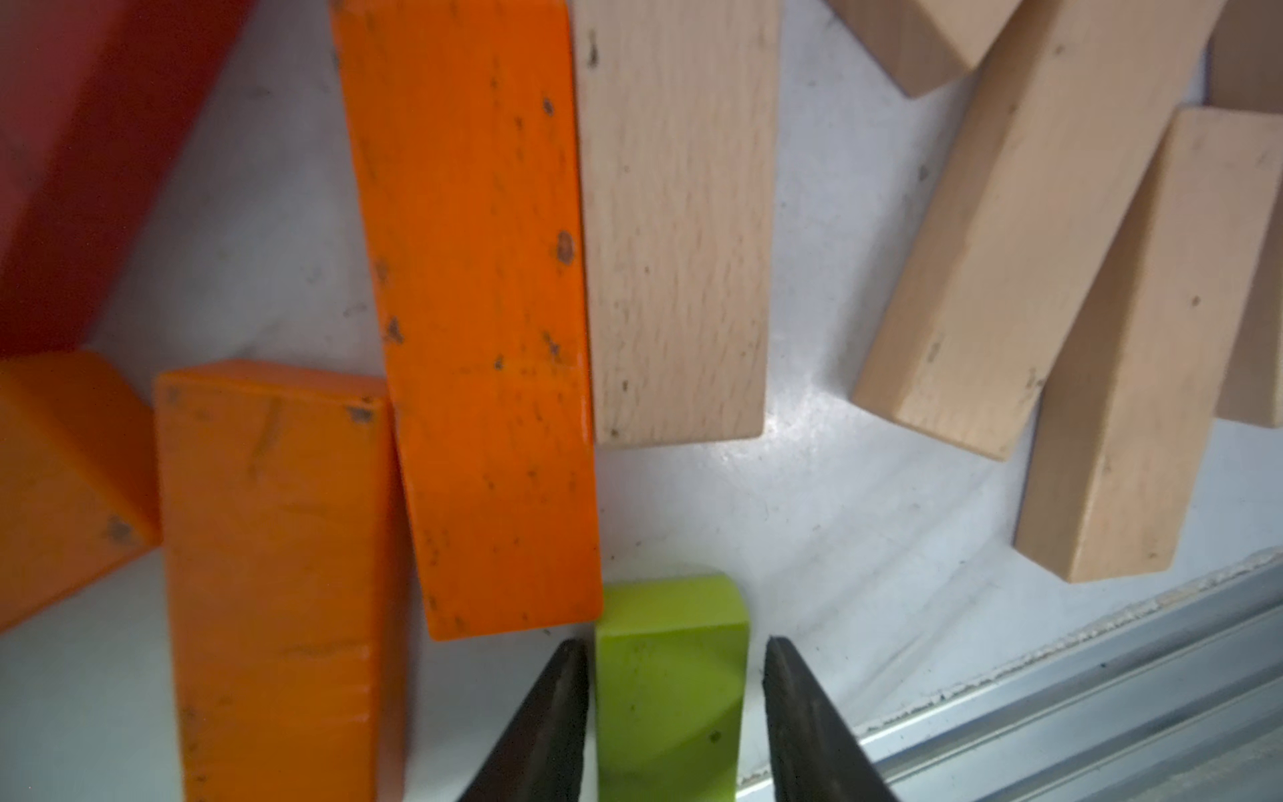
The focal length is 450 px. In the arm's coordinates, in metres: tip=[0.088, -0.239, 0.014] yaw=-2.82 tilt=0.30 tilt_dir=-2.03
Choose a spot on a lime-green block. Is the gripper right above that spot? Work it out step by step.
Lime-green block: at (669, 700)
Where the gripper would land: (664, 658)
Error right in the picture ≈ -0.002 m
Error up in the picture ≈ 0.004 m
Picture right, in the arm's axes = (cos(yaw), sin(yaw)) = (cos(-2.82), sin(-2.82)) = (-0.949, -0.316)
Picture up, in the arm's axes = (-sin(yaw), cos(yaw)) = (0.316, -0.949)
Move = error right * picture right + error up * picture up = -0.002 * (-0.949, -0.316) + 0.004 * (0.316, -0.949) = (0.003, -0.003) m
Target = tip + move = (0.088, -0.239) + (0.003, -0.003) = (0.091, -0.242) m
Length of the move = sqrt(0.003^2 + (-0.003)^2) = 0.004 m
Lined up (within 0.02 m)? 0.004 < 0.02, so yes
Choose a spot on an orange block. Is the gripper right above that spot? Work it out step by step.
Orange block: at (486, 311)
Where the gripper would land: (664, 658)
Error right in the picture ≈ -0.027 m
Error up in the picture ≈ 0.069 m
Picture right, in the arm's axes = (cos(yaw), sin(yaw)) = (cos(-2.82), sin(-2.82)) = (-0.949, -0.316)
Picture up, in the arm's axes = (-sin(yaw), cos(yaw)) = (0.316, -0.949)
Move = error right * picture right + error up * picture up = -0.027 * (-0.949, -0.316) + 0.069 * (0.316, -0.949) = (0.047, -0.057) m
Target = tip + move = (0.088, -0.239) + (0.047, -0.057) = (0.135, -0.296) m
Length of the move = sqrt(0.047^2 + (-0.057)^2) = 0.074 m
Lined up (within 0.02 m)? 0.074 >= 0.02, so no
